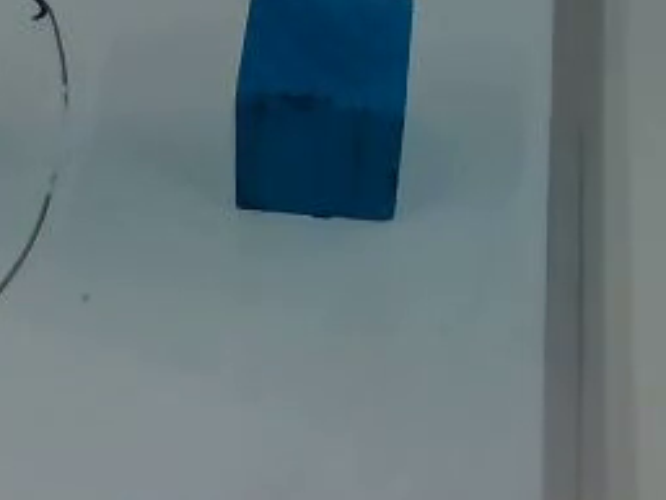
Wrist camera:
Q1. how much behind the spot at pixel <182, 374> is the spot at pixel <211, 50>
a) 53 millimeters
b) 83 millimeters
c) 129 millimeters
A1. b)

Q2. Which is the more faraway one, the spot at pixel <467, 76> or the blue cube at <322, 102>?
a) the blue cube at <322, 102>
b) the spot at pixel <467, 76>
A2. b)

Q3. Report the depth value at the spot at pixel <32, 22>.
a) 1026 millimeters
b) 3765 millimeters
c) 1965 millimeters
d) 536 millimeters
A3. d)

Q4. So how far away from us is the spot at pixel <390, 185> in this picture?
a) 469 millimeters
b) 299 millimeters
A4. a)

